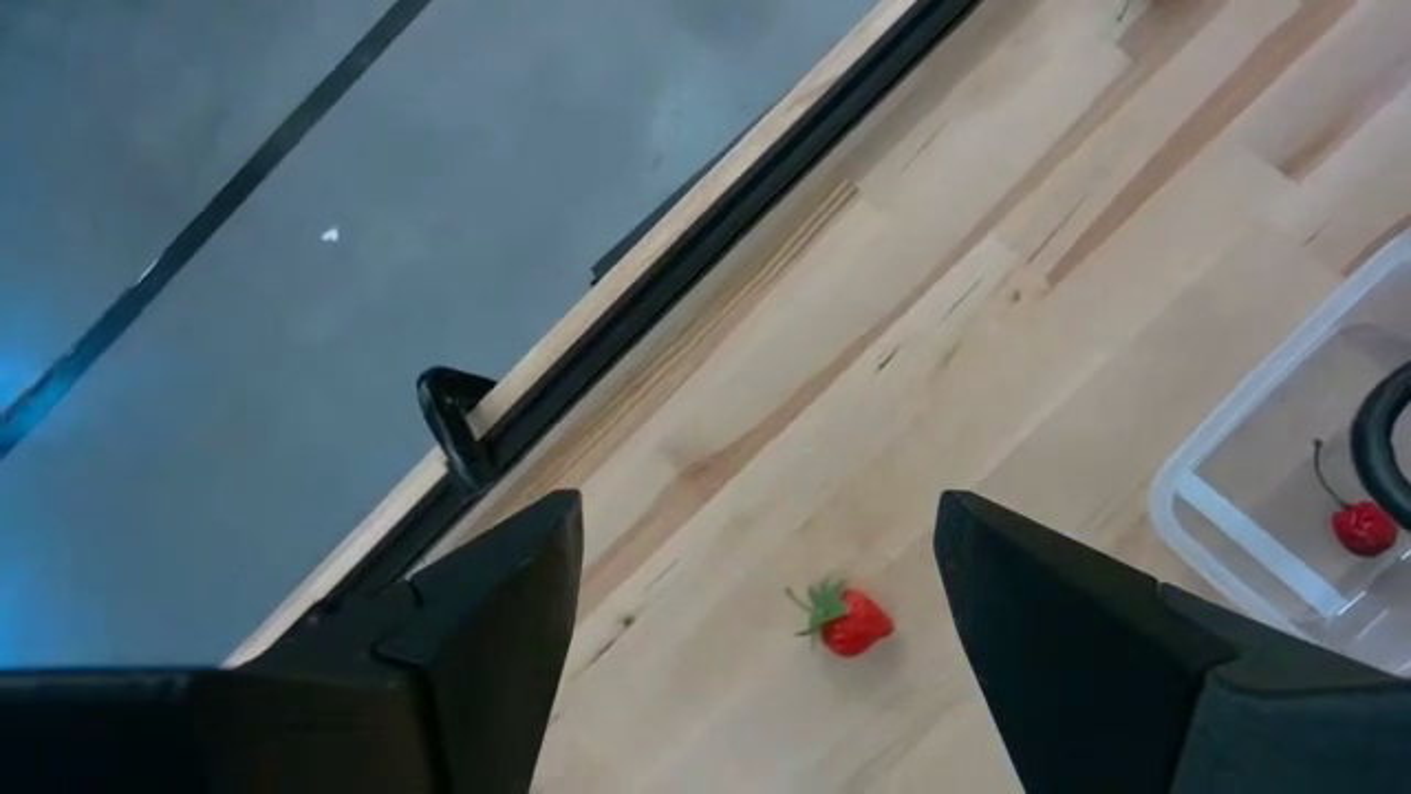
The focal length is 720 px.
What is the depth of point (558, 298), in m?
1.38
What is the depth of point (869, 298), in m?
0.39
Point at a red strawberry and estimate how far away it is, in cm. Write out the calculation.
Position in the image: (849, 620)
Endpoints: (824, 642), (852, 587)
Apparent size = sqrt((852 - 824)^2 + (642 - 587)^2) = 62 px
Physical size: about 3.0 cm
Distance from the camera = focal length * physical size / apparent size = 720 * 3.0 / 62 = 34.8 cm
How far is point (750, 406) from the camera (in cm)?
39.3
